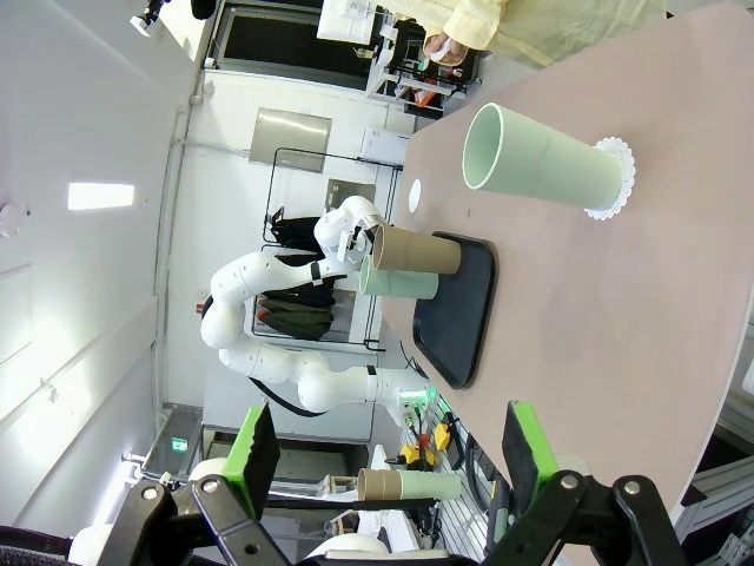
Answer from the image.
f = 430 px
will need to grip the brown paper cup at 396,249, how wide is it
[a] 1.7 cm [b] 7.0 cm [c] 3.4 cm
[b]

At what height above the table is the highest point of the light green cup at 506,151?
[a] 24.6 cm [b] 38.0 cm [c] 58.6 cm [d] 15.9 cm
[d]

